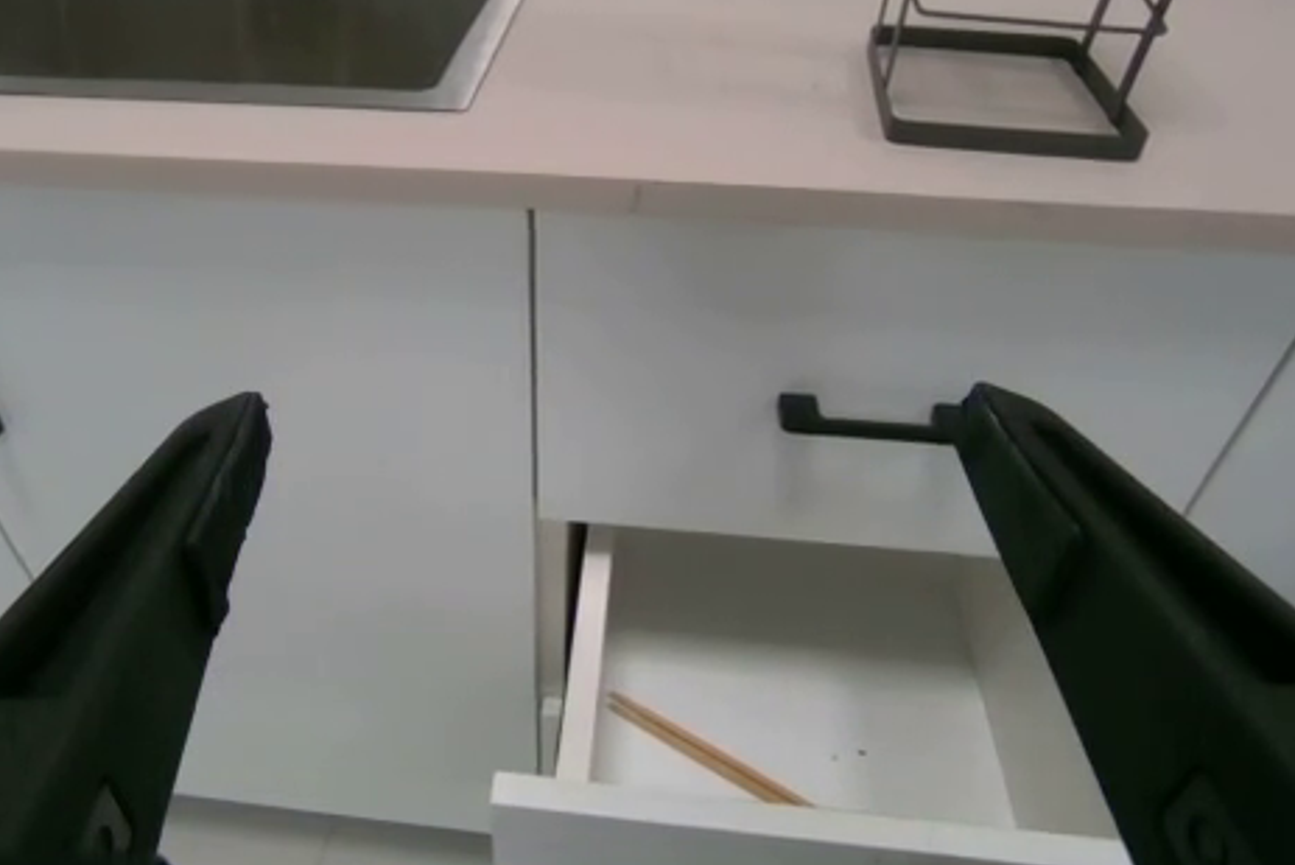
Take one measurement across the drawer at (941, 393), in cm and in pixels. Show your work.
True size ~ 36.2 cm
Endpoints: (538, 370), (1247, 411)
Size in pixels = sqrt((1247 - 538)**2 + (411 - 370)**2) = 710 px
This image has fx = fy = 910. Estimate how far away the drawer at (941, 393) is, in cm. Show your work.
Distance from the camera = focal length * true size / size in pixels = 910 * 36.2 / 710 = 46.4 cm
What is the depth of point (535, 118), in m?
0.444
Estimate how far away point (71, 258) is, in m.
0.469
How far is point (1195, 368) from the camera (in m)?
0.442
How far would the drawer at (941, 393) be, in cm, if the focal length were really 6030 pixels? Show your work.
Distance from the camera = focal length * true size / size in pixels = 6030 * 36.2 / 710 = 307.4 cm
